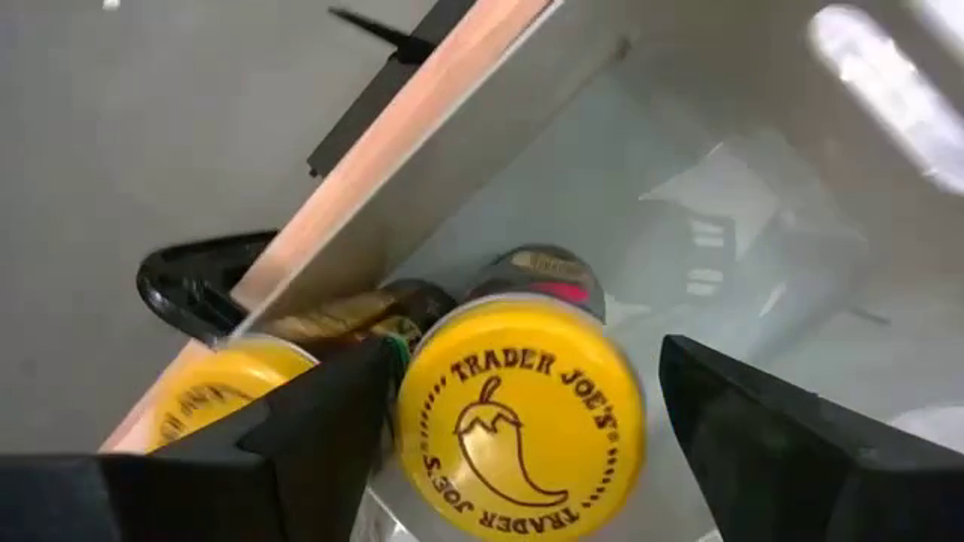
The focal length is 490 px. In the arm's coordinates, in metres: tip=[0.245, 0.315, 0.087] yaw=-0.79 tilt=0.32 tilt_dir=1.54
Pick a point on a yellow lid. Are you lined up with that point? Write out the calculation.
Yellow lid: at (518, 414)
Where the gripper would land: (530, 361)
Error right in the image ≈ 0.002 m
Error up in the image ≈ 0.001 m
Image right, in the arm's axes = (cos(yaw), sin(yaw)) = (cos(-0.79), sin(-0.79)) = (0.704, -0.710)
Image up, in the arm's axes = (-sin(yaw), cos(yaw)) = (0.710, 0.704)
Move = error right · image right + error up · image up = 0.002 · (0.704, -0.710) + 0.001 · (0.710, 0.704) = (0.002, -0.001) m
Goal = tip + move = (0.245, 0.315) + (0.002, -0.001) = (0.247, 0.314) m
Length of the move = √(0.002² + (-0.001)²) = 0.002 m
Lined up (within 0.02 m)? 0.002 < 0.02, so yes
